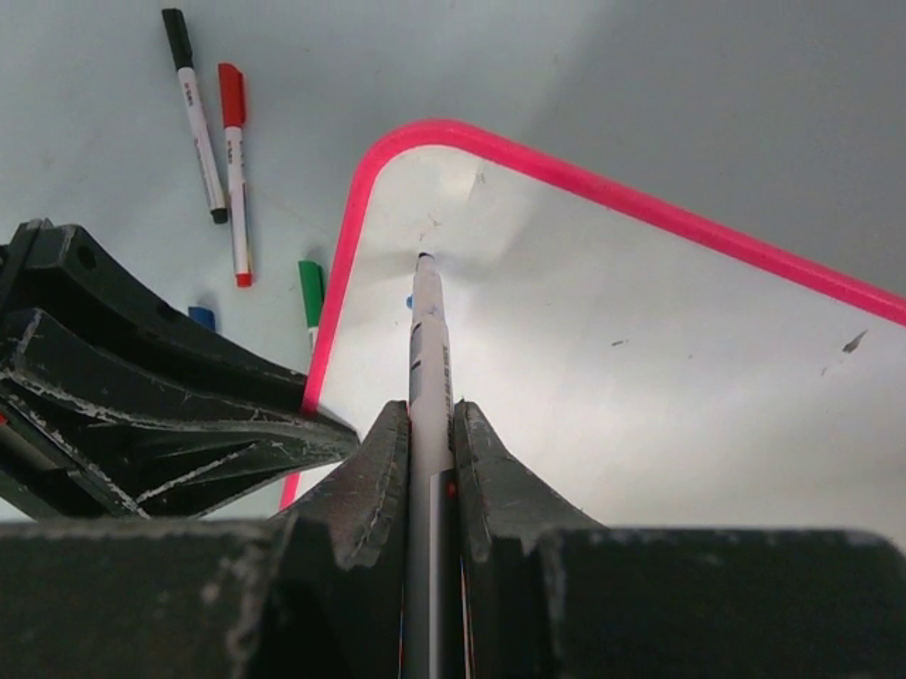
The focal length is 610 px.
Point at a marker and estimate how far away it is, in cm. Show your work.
Location: (230, 74)
Edge pixels: (229, 63), (248, 286)
Span in the image = √((248 − 229)² + (286 − 63)²) = 224 px
Physical span ≈ 14.1 cm
Depth = focal length × physical span / span in the image = 610 × 14.1 / 224 = 38.4 cm
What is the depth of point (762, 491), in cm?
21.4
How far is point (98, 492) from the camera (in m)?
0.196
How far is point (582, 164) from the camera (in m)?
0.399
